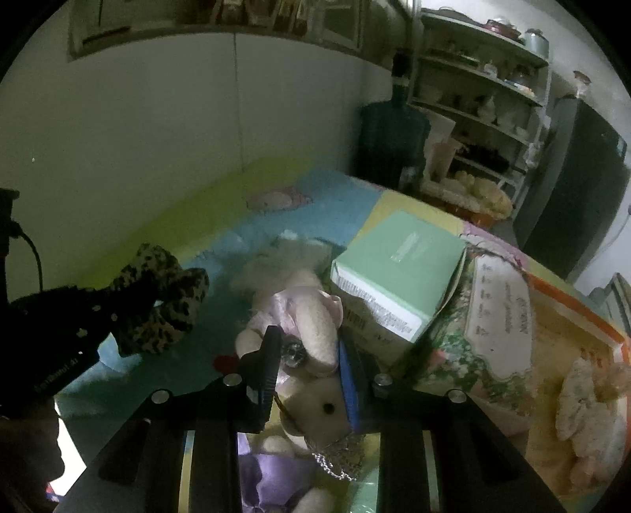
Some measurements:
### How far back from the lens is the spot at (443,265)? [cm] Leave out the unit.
13.6

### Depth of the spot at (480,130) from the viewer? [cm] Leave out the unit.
131.1

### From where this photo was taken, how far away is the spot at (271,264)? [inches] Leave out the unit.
7.3

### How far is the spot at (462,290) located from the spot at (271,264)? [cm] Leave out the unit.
14.0

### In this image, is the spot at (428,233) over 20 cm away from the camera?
No

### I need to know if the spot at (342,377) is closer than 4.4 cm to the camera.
No

